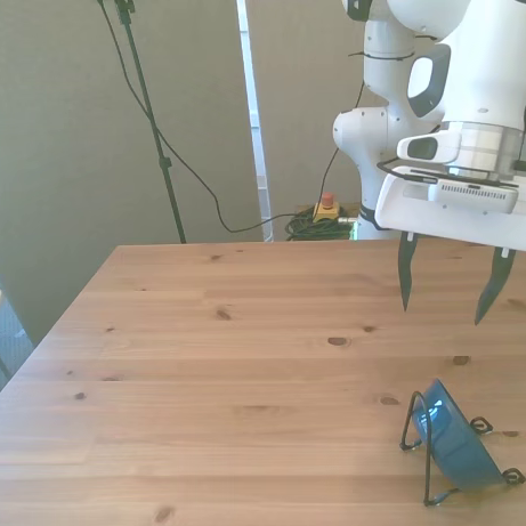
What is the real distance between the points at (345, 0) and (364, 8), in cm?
4.3
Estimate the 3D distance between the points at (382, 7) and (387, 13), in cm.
1.7
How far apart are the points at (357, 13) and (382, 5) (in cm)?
4.8
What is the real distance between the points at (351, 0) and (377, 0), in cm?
4.5
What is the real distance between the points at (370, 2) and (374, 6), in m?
0.01
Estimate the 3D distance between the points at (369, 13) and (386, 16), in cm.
3.5
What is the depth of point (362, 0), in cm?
79.6
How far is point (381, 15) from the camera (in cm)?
83.1
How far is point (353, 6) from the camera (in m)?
0.81
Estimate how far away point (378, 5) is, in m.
0.81
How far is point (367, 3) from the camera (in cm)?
80.1
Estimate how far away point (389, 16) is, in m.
0.84
